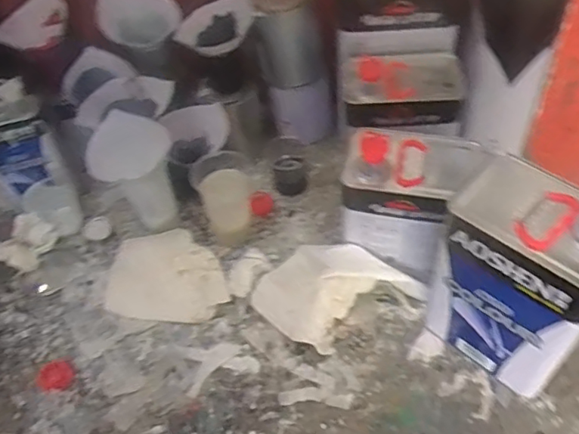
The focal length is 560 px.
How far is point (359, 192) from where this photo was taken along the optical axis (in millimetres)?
702

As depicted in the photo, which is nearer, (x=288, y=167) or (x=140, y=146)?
(x=140, y=146)

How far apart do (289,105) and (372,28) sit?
0.633 ft

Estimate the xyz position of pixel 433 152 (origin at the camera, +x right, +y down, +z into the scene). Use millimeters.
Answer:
(187, -84, 725)

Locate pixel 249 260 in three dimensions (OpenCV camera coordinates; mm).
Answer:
(-57, 62, 800)

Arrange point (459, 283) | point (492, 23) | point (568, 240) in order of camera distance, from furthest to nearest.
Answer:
point (492, 23) > point (459, 283) > point (568, 240)

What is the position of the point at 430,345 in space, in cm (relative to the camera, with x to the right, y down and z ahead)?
(19.0, 17.4, 75.5)

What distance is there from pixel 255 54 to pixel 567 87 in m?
0.52

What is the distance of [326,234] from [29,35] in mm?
558

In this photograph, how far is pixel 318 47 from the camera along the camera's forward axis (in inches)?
37.05

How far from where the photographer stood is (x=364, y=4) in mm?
841

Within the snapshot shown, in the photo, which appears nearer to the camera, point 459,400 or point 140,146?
point 459,400

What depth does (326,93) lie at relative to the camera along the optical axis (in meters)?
0.99

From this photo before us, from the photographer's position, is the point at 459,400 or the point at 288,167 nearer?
the point at 459,400

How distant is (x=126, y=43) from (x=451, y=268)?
1.979ft

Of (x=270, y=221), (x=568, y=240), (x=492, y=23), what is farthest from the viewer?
(x=270, y=221)

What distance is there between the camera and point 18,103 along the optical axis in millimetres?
858

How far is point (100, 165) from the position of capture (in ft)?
2.47

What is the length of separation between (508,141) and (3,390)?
2.767 feet

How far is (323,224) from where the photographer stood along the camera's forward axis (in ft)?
2.99

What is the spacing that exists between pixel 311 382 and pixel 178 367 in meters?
0.18

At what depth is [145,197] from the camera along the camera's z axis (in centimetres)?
81.0

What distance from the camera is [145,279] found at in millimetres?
833
